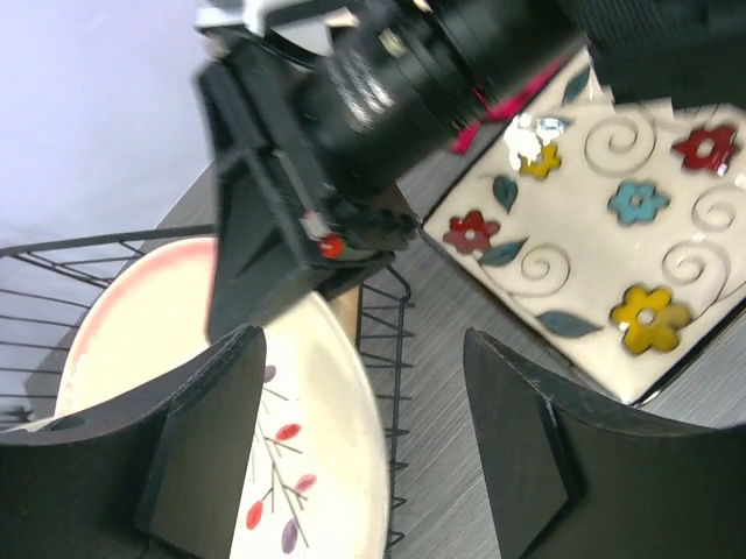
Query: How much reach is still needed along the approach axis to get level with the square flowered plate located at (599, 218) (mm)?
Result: The square flowered plate located at (599, 218) is 169 mm ahead.
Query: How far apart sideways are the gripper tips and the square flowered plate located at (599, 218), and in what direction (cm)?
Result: Maybe 17.2 cm to the right.
